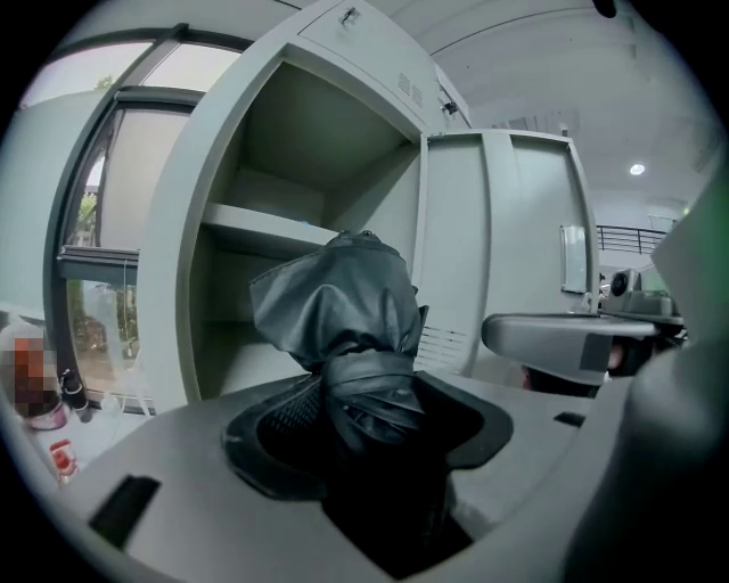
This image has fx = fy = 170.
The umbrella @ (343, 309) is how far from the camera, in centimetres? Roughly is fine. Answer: 8 cm
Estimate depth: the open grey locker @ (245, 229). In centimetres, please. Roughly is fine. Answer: 15 cm
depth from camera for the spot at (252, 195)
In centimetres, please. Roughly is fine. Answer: 41 cm
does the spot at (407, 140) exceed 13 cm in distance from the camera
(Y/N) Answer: Y
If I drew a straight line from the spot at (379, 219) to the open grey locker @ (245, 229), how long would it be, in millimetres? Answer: 243 mm
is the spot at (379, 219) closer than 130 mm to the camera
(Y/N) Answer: N
